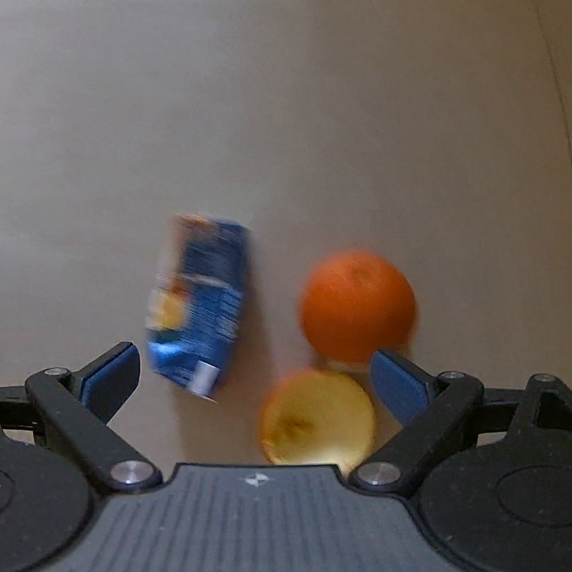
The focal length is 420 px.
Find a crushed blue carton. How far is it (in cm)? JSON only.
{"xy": [203, 271], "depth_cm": 24.6}
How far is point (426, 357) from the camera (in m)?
0.277
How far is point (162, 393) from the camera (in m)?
0.271
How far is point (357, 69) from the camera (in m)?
0.322
